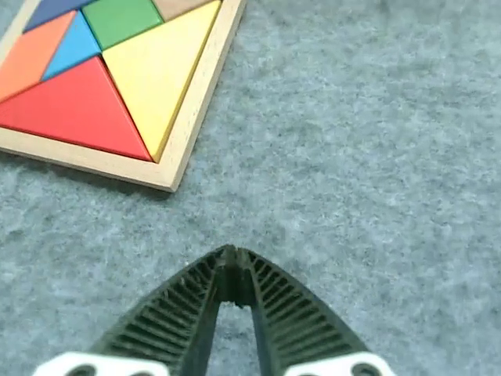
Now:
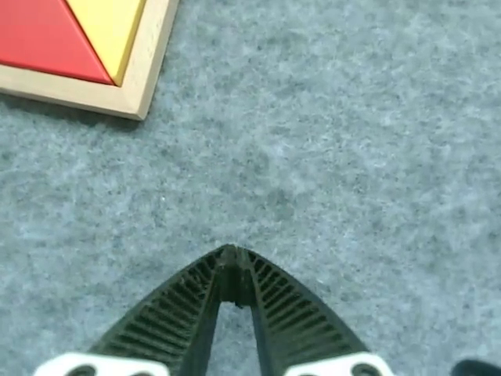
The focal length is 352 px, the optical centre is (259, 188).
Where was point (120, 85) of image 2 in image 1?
[157, 162]
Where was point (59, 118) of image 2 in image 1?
[100, 187]
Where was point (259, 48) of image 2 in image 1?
[280, 135]
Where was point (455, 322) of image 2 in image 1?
out of view
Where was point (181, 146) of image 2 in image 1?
[206, 216]
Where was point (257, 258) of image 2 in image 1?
on the gripper
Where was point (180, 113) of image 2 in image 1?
[207, 187]
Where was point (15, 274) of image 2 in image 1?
[42, 329]
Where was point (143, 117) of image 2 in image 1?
[175, 190]
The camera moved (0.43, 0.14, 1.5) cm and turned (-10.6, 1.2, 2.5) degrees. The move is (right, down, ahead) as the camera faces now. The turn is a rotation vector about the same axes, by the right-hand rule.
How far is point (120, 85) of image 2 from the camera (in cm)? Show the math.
Match in image 1: (157, 162)
Lens distortion: small
Corrected for the turn = (157, 162) rotated by (10.6, -1.2, -2.5) degrees = (143, 99)
Disparity in x = 143 - 120 = 23 px
Pixels from centre = 143 - 259 = -116 px
Depth = (focal length * move right - pixels from centre * move ahead) / disparity = (352 * 0.43 - (-116) * 1.5) / 23 = (151.36 - (-174)) / 23 = 325.36 / 23 = 14.1 cm
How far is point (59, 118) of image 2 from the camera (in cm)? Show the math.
Match in image 1: (100, 187)
Lens distortion: small
Corrected for the turn = (100, 187) rotated by (10.6, -1.2, -2.5) degrees = (87, 128)
Disparity in x = 87 - 59 = 28 px
Pixels from centre = 87 - 259 = -172 px
Depth = (focal length * move right - pixels from centre * move ahead) / disparity = (352 * 0.43 - (-172) * 1.5) / 28 = (151.36 - (-258)) / 28 = 409.36 / 28 = 14.6 cm
